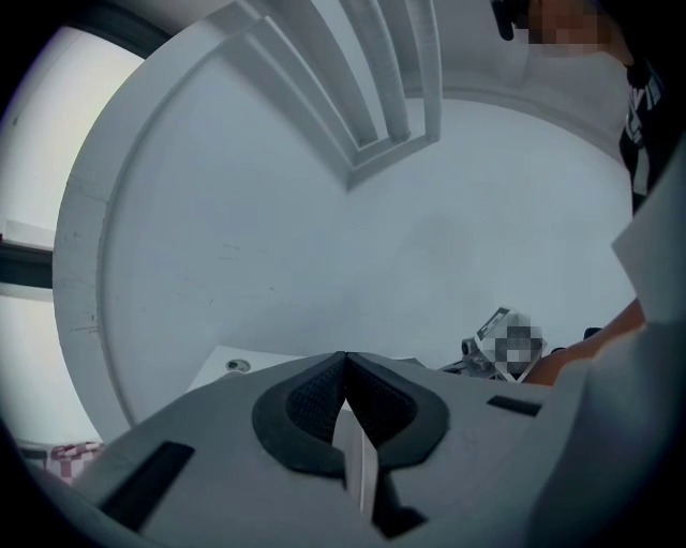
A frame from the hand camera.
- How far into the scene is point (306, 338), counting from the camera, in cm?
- The camera is 87.1 cm from point (306, 338).
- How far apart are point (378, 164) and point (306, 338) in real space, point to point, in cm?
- approx 115.3 cm
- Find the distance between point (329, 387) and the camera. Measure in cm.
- It's roughly 7.9 cm from the lens.
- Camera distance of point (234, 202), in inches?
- Close to 15.8 in.
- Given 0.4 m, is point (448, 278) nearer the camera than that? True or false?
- false
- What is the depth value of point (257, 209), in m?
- Approximately 0.481 m.
